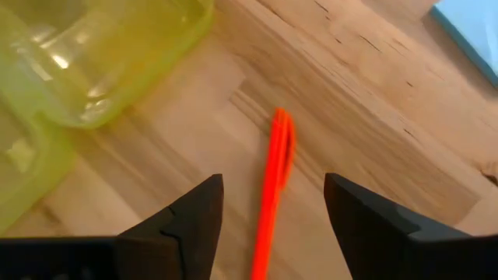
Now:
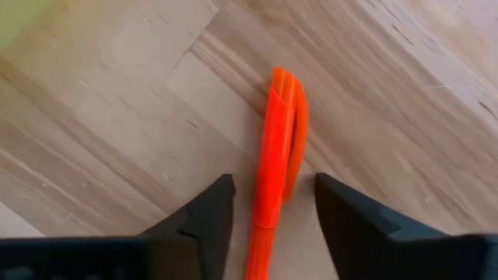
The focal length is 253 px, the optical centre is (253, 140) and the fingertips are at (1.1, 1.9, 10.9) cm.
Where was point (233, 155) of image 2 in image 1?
[250, 159]
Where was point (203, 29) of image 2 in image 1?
[236, 88]
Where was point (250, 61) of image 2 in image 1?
[263, 105]
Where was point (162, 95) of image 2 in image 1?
[211, 124]
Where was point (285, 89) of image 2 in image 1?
[282, 120]
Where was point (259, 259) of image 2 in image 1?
[264, 231]
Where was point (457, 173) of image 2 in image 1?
[395, 174]
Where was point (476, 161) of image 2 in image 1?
[406, 166]
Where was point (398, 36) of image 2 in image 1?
[349, 91]
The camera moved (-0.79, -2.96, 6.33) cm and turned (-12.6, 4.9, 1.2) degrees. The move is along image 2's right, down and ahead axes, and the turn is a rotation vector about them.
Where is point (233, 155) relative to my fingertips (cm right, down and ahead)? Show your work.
Same point in image 1: (250, 159)
Lens distortion: small
Corrected for the turn = (250, 159) rotated by (12.6, -4.9, -1.2) degrees = (228, 103)
Disparity in y = 103 - 155 = -52 px
Pixels from centre = 103 - 140 = -37 px
Depth = (focal length × move down - pixels from centre × move ahead) / disparity = (253 × (-2.96) - (-37) × 6.33) / (-52) = (-748.88 - (-234.21)) / (-52) = -514.67 / (-52) = 9.9 cm
Right of the camera = (x - centre x) × depth / focal length = (233 - 253) × 9.9 / 253 = -0.8 cm
Down from the camera = (y - centre y) × depth / focal length = (155 - 140) × 9.9 / 253 = 0.6 cm
Offset = (right, down, depth) - fingertips = (-0.8, 0.6, 9.9) - (1.1, 1.9, 10.9) = (-1.9, -1.3, -1.0) cm
Is that point where the fingertips would close? maybe
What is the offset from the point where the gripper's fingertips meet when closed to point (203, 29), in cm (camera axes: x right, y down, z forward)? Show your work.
Same point in image 1: (236, 88)
Lens distortion: small
Corrected for the turn = (236, 88) rotated by (12.6, -4.9, -1.2) degrees = (210, 26)
Disparity in x = 210 - 203 = 7 px, too small to triangulate
Estimated depth ≈ 9.4 cm
Right of the camera = (x - centre x) × depth / focal length = (203 - 253) × 9.4 / 253 = -1.9 cm
Down from the camera = (y - centre y) × depth / focal length = (29 - 140) × 9.4 / 253 = -4.1 cm
Offset = (right, down, depth) - fingertips = (-1.9, -4.1, 9.4) - (1.1, 1.9, 10.9) = (-3.0, -6.0, -1.5) cm
Is that point where the fingertips would close? no
